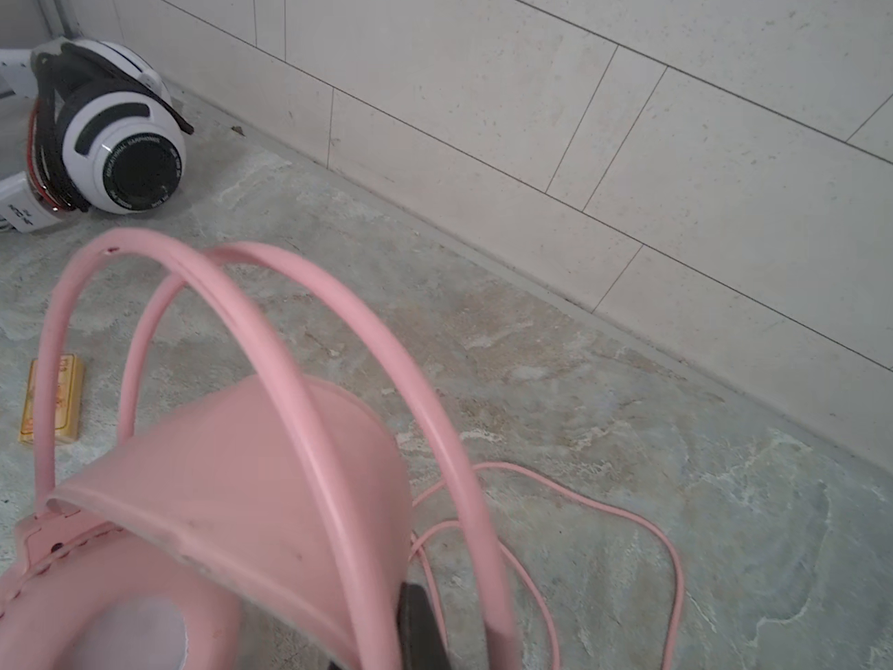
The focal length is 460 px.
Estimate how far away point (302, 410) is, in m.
0.071
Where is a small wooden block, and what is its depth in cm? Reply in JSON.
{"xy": [75, 375], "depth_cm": 32.8}
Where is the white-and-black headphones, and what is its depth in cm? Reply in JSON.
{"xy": [103, 149], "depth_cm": 36.0}
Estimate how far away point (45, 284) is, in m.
0.378
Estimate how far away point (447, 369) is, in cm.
39.5
